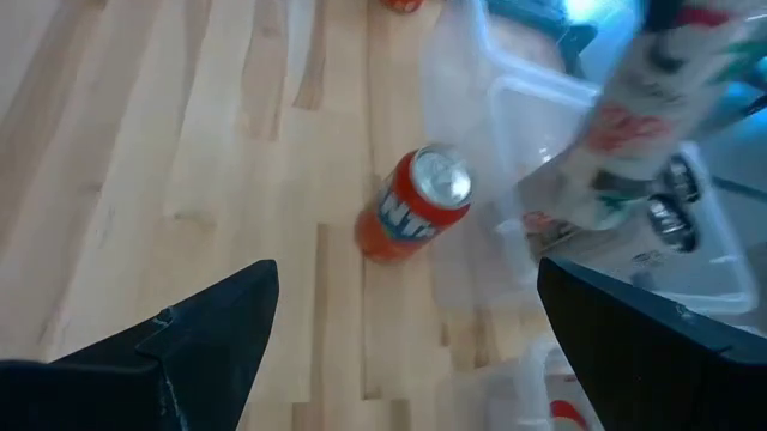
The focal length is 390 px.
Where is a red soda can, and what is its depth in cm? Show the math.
Position in the image: (420, 202)
Opposite edges: (390, 175), (434, 234)
Span in the image = sqrt((434 - 390)**2 + (234 - 175)**2) = 74 px
Actual span ~ 5.7 cm
Distance = focal length * actual span / span in the image = 390 * 5.7 / 74 = 30.0 cm
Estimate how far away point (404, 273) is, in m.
0.383
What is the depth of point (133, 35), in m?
0.376
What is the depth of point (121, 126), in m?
0.336
